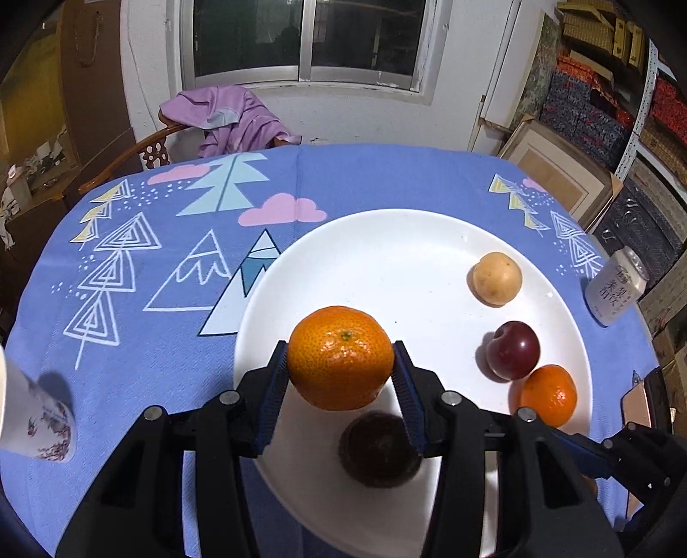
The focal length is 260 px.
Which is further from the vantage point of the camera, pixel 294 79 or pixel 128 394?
pixel 294 79

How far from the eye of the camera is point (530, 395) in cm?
12.2

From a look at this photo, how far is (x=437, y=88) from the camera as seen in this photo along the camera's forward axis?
919 mm

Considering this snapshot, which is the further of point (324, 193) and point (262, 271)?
point (324, 193)

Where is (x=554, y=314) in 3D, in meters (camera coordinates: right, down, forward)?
(0.188, 0.027, 0.172)

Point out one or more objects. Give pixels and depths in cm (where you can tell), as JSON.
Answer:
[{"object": "dark red plum", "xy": [513, 350], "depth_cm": 13.5}, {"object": "patterned paper cup", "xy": [38, 422]}, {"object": "blue patterned tablecloth", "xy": [150, 343], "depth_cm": 15.6}, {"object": "yellow-tan fruit", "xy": [497, 278], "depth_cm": 18.1}, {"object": "dark brown fruit", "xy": [380, 449], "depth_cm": 10.5}, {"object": "silver drink can", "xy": [615, 285]}]

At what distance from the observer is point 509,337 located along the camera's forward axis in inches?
5.49

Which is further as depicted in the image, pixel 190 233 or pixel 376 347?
pixel 190 233

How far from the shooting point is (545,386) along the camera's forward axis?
0.115 meters

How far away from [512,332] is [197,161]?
414 millimetres

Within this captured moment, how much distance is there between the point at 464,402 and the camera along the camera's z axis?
0.071 metres

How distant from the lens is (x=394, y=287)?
0.198 meters

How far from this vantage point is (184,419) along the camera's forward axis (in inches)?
2.72

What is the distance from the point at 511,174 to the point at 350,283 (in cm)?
42.3

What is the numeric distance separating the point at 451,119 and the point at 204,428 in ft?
4.711

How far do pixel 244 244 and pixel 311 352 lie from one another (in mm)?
156

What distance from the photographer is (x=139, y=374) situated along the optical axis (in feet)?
0.458

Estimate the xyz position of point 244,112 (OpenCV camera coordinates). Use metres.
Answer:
(-0.295, -0.530, 0.661)
